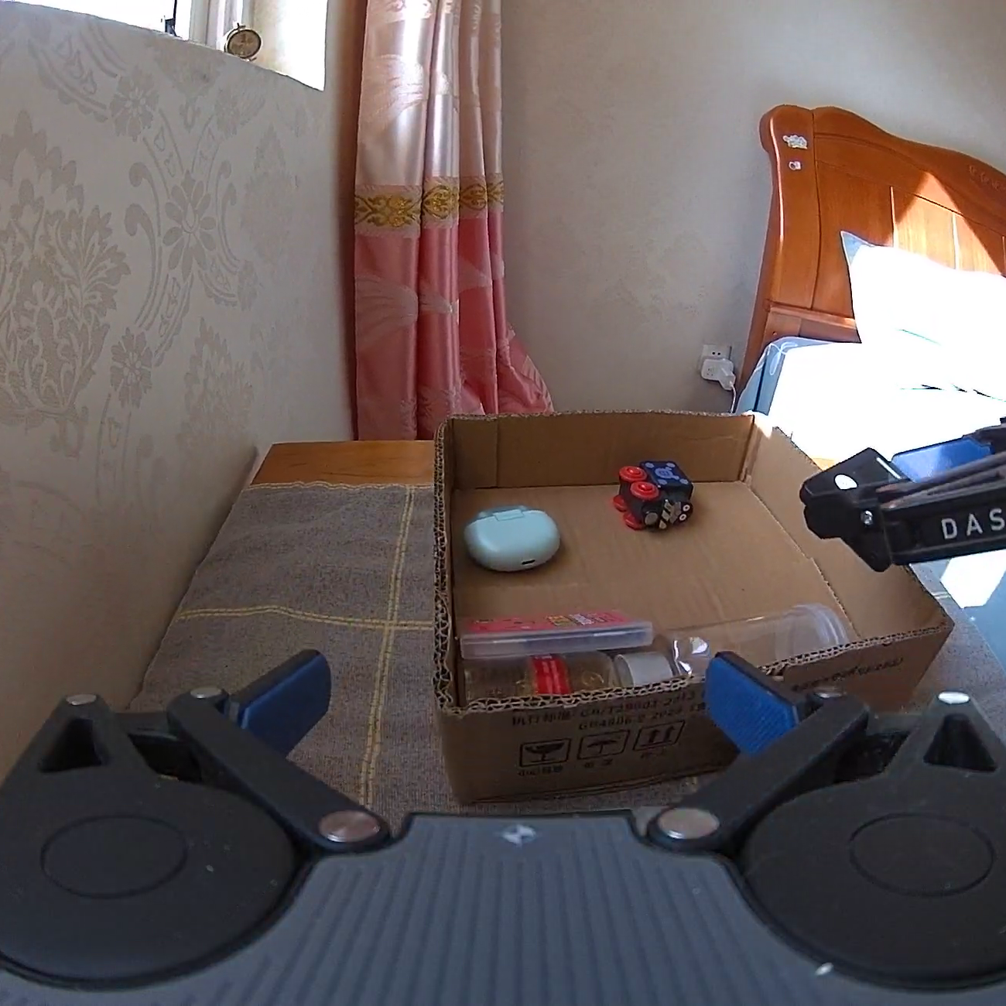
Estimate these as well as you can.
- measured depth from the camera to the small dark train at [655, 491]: 38.6 centimeters
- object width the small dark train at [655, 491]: 5.5 centimeters
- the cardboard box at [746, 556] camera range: 37.7 centimeters
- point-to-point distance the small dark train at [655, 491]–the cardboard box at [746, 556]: 7.9 centimeters
